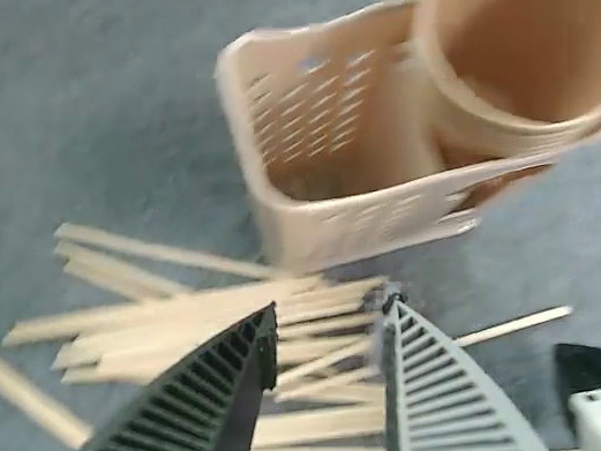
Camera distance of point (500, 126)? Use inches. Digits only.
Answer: 7.0
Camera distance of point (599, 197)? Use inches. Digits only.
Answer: 14.1
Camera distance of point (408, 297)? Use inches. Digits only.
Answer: 13.2
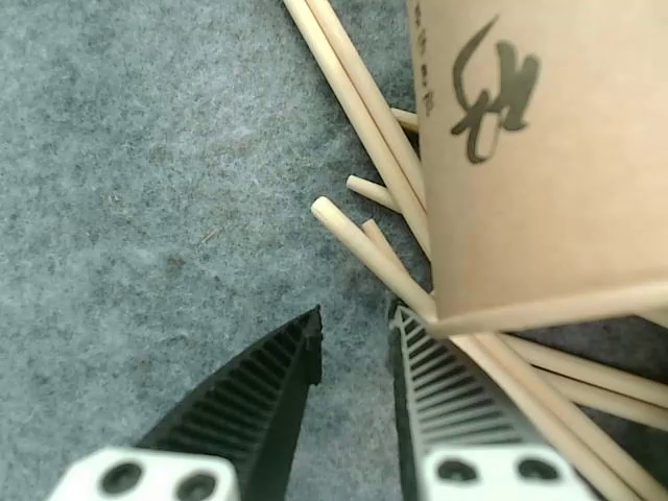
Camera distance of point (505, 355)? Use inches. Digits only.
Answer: 4.6
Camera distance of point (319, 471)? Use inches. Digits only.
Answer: 5.2
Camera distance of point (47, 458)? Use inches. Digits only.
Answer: 5.7
